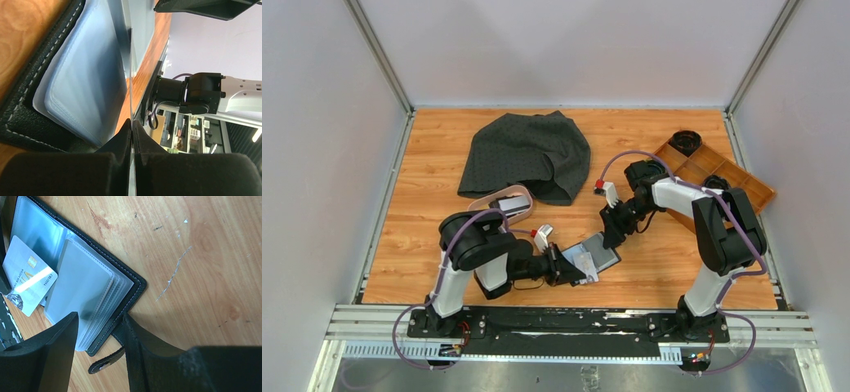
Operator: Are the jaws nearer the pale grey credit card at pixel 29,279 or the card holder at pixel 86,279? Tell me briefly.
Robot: My pick is the card holder.
